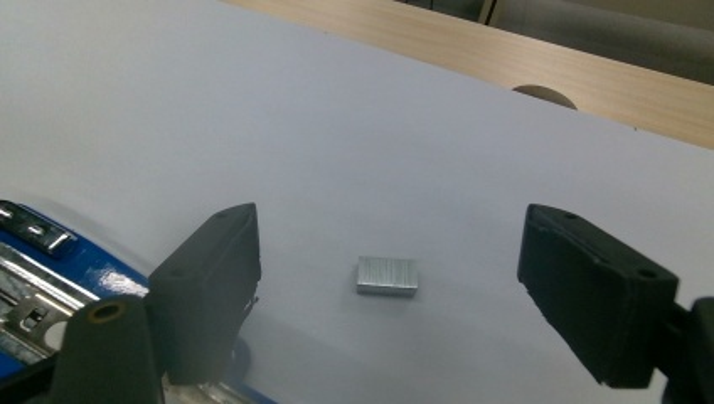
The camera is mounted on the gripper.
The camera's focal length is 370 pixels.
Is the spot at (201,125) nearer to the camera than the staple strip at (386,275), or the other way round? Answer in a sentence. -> That's the staple strip at (386,275).
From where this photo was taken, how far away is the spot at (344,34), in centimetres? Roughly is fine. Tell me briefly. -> Maybe 28 centimeters.
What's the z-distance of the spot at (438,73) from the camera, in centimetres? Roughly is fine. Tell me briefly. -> About 23 centimeters.
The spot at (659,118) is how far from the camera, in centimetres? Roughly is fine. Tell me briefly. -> Somewhere near 24 centimeters.
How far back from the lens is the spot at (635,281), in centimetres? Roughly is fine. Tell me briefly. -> Roughly 7 centimeters.
